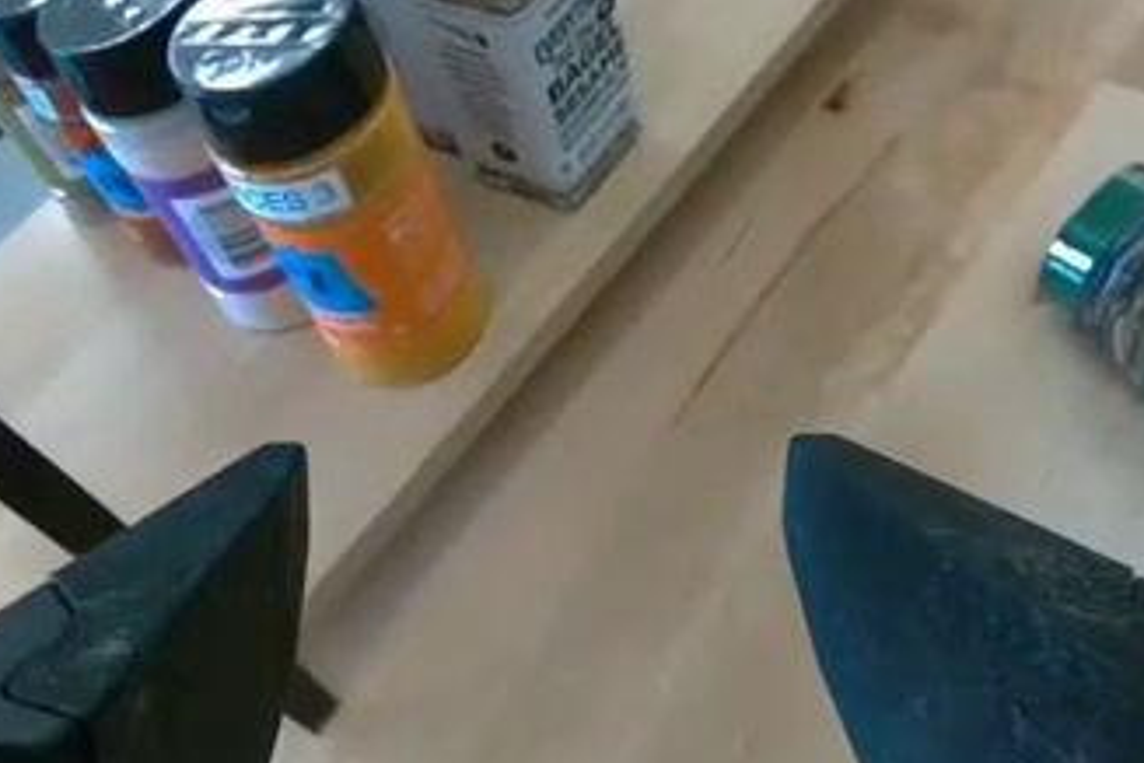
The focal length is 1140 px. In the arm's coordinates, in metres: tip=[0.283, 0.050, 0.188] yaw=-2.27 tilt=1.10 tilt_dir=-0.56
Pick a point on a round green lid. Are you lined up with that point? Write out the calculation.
Round green lid: at (1142, 187)
Going straight down, the gripper lands: below the picture
Error right in the picture ≈ 0.137 m
Error up in the picture ≈ 0.153 m
Picture right, in the arm's axes = (cos(yaw), sin(yaw)) = (cos(-2.27), sin(-2.27)) = (-0.644, -0.765)
Picture up, in the arm's axes = (-sin(yaw), cos(yaw)) = (0.765, -0.644)
Move = error right * picture right + error up * picture up = 0.137 * (-0.644, -0.765) + 0.153 * (0.765, -0.644) = (0.029, -0.203) m
Goal = tip + move = (0.283, 0.050) + (0.029, -0.203) = (0.312, -0.153) m
Length of the move = sqrt(0.029^2 + (-0.203)^2) = 0.205 m
Lined up (within 0.02 m)? 0.205 >= 0.02, so no
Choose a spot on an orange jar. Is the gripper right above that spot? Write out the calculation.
Orange jar: at (278, 61)
Going straight down, the gripper lands: below the picture
Error right in the picture ≈ -0.054 m
Error up in the picture ≈ 0.134 m
Picture right, in the arm's axes = (cos(yaw), sin(yaw)) = (cos(-2.27), sin(-2.27)) = (-0.644, -0.765)
Picture up, in the arm's axes = (-sin(yaw), cos(yaw)) = (0.765, -0.644)
Move = error right * picture right + error up * picture up = -0.054 * (-0.644, -0.765) + 0.134 * (0.765, -0.644) = (0.137, -0.045) m
Goal = tip + move = (0.283, 0.050) + (0.137, -0.045) = (0.420, 0.005) m
Length of the move = sqrt(0.137^2 + (-0.045)^2) = 0.144 m
Lined up (within 0.02 m)? 0.144 >= 0.02, so no
